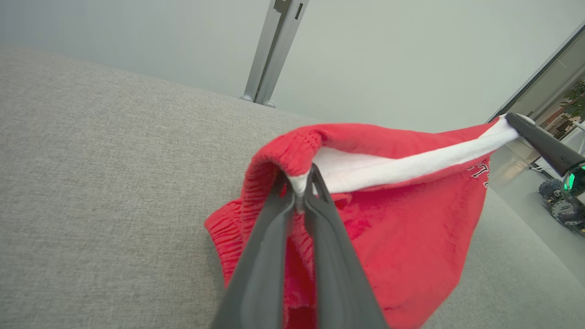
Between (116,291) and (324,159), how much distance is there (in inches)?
5.22

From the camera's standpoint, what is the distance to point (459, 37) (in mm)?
647

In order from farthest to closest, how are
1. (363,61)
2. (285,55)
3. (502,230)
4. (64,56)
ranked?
(363,61)
(285,55)
(502,230)
(64,56)

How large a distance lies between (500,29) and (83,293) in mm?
1048

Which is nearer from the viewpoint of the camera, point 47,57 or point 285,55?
point 47,57

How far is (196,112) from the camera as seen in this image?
25.9 cm

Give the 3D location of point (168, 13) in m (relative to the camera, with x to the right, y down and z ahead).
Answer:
(-0.264, -0.309, 0.460)

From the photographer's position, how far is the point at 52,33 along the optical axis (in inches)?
16.87

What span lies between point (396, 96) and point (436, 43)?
0.182 m

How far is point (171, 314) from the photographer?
0.384 feet

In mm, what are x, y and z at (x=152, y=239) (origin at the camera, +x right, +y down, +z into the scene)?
(-89, 53, 139)

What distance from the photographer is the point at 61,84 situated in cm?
20.5

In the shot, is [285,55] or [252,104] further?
[285,55]

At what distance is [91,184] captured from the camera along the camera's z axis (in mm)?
148

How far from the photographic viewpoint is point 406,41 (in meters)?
0.623

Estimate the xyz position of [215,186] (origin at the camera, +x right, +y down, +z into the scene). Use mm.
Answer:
(-65, 25, 187)

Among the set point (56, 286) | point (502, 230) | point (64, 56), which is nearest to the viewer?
point (56, 286)

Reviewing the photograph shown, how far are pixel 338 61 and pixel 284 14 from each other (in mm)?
192

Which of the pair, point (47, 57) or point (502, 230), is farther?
point (502, 230)

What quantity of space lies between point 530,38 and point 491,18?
22.5 cm

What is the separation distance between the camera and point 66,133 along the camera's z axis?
16.8 cm

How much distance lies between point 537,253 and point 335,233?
53.4cm

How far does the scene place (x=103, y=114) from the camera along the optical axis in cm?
19.8
